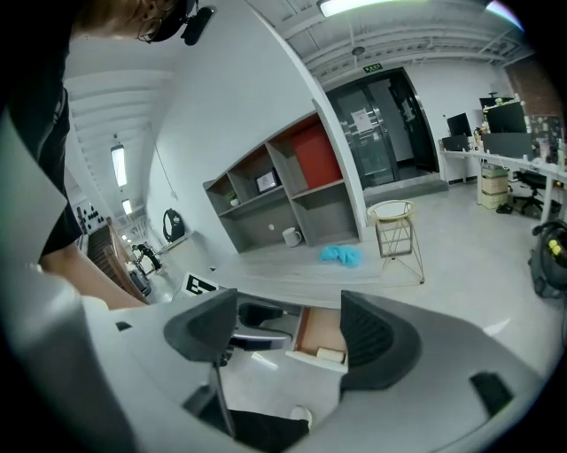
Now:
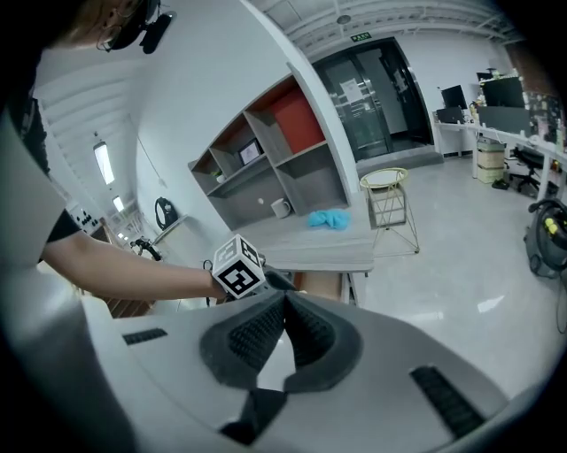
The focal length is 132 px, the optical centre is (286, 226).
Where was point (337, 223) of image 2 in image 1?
[350, 260]
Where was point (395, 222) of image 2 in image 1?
[401, 252]
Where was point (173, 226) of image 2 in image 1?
[179, 240]
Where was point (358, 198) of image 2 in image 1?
[369, 234]
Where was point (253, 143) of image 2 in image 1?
[271, 172]
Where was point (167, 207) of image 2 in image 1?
[176, 219]
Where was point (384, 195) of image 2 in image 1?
[392, 225]
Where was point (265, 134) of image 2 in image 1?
[283, 166]
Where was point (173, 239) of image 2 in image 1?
[177, 252]
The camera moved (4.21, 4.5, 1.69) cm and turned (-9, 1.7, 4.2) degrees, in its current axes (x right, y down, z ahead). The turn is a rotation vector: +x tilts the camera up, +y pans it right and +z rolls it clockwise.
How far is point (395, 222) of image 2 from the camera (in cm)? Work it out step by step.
Match in image 1: (401, 252)
Lens distortion: too large to triangulate
Depth: about 117.3 cm
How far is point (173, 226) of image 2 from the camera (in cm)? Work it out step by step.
Match in image 1: (179, 240)
Lens distortion: too large to triangulate
Depth: about 109.9 cm
